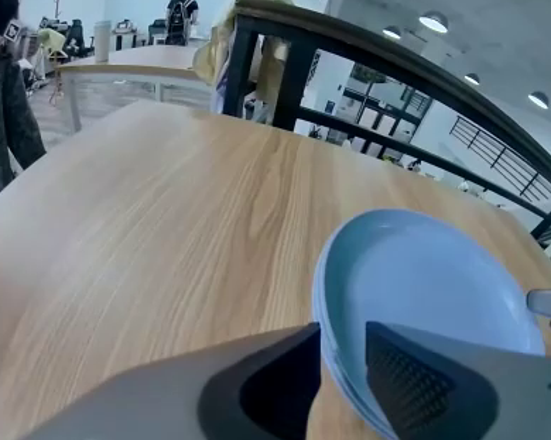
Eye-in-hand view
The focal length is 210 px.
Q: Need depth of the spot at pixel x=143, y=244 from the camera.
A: 198 mm or so.
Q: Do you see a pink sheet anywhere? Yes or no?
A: No.
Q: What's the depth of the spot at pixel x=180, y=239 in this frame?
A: 209 mm, roughly.
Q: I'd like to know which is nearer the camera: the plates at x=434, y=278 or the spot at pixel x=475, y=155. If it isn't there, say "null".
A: Going with the plates at x=434, y=278.
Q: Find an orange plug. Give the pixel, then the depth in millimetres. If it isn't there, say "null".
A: null
